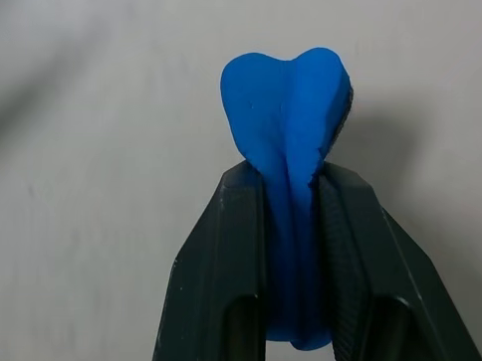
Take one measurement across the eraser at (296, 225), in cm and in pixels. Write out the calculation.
Real size: about 6.6 cm
Endpoints: (284, 60), (306, 350)
Apparent size = sqrt((306 - 284)^2 + (350 - 60)^2) = 291 px
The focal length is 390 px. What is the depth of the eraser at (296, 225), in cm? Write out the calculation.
Distance = focal length * real size / apparent size = 390 * 6.6 / 291 = 8.8 cm
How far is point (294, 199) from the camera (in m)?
0.079
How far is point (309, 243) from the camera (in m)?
0.077
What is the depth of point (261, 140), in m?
0.090
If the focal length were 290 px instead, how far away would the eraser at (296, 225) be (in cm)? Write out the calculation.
Distance = focal length * real size / apparent size = 290 * 6.6 / 291 = 6.6 cm
